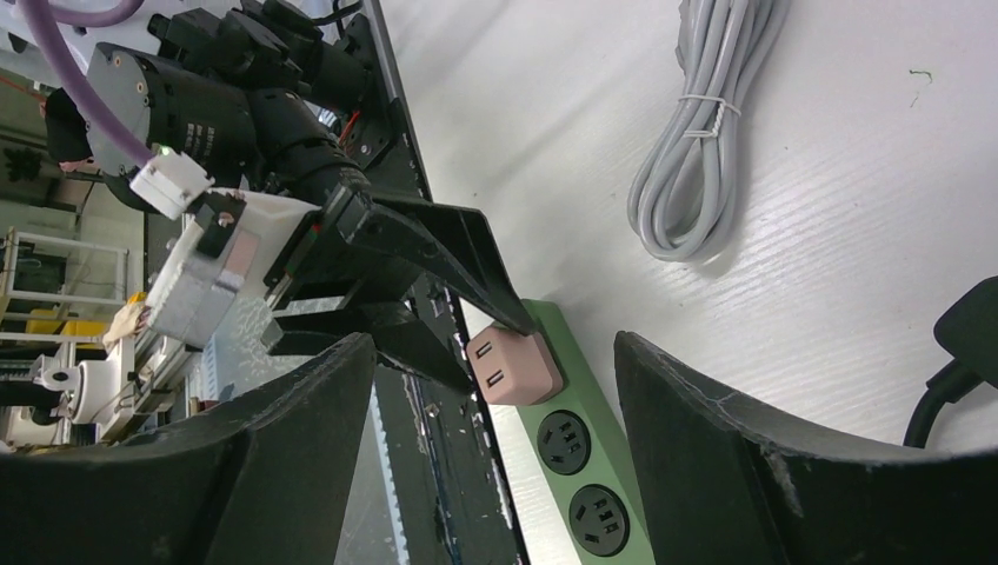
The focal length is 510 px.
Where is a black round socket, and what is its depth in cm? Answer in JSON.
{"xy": [563, 434], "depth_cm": 29.3}
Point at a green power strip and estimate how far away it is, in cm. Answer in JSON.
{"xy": [607, 479], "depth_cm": 27.4}
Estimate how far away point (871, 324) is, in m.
0.230
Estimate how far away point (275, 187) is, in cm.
27.5
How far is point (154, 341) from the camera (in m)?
0.878
